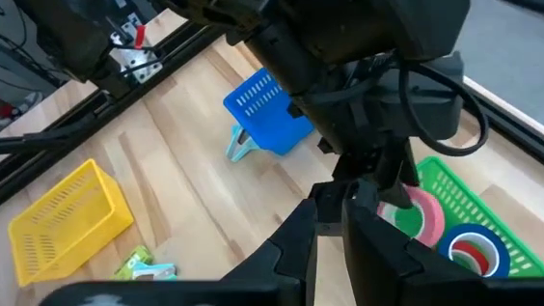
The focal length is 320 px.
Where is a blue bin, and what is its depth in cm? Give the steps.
Position in the image: (257, 102)
Opposite edges: (232, 93), (282, 155)
Span in the image = √((282 − 232)² + (155 − 93)²) = 80 px
Actual span ≈ 11.7 cm
Distance = focal length × actual span ÷ span in the image = 320 × 11.7 ÷ 80 = 46.8 cm
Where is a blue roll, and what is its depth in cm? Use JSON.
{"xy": [469, 232], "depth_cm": 29.8}
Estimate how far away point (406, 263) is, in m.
0.065
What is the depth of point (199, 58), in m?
0.586
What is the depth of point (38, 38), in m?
0.440
